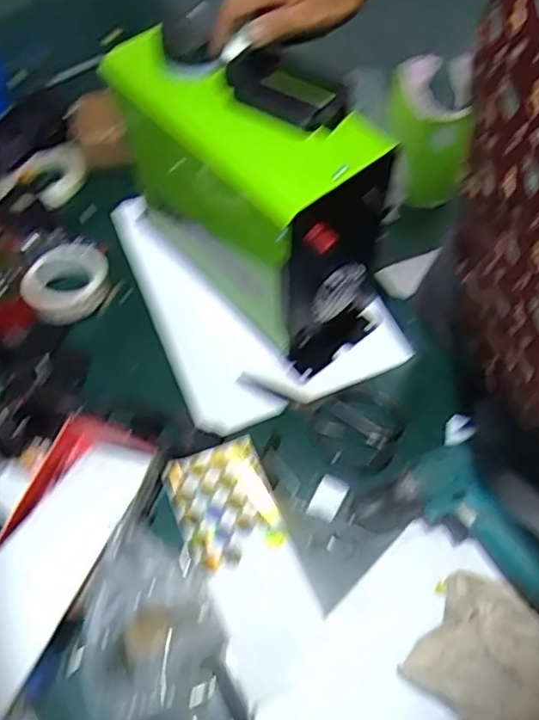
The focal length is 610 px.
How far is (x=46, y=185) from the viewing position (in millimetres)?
912

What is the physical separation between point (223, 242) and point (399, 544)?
42.4 cm

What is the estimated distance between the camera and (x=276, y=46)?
578 millimetres

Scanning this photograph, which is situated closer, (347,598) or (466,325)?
(347,598)

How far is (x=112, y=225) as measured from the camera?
88.9 cm

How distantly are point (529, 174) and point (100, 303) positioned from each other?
605 millimetres

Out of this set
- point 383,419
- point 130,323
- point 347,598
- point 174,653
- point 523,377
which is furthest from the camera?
point 130,323

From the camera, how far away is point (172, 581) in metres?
0.519

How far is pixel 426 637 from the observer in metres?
0.588

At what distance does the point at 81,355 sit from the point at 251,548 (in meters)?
0.329

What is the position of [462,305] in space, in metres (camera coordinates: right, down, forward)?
(0.236, -0.066, 0.753)

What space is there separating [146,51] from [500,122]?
0.488 m

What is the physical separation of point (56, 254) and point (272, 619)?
0.541 m

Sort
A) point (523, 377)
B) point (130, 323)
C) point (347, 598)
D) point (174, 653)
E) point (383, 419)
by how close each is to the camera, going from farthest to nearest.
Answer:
point (130, 323), point (383, 419), point (347, 598), point (174, 653), point (523, 377)

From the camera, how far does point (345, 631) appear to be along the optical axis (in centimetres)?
59.9

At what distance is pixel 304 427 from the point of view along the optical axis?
709 mm

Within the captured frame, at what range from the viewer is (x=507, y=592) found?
0.608m

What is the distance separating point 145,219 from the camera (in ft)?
2.839

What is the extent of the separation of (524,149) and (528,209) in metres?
0.029

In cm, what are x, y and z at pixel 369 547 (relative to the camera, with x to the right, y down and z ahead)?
(10.5, 19.7, 63.6)

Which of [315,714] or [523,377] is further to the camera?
[315,714]

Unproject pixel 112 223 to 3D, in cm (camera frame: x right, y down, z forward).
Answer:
(-23.1, -20.0, 89.1)

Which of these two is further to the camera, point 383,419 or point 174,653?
point 383,419
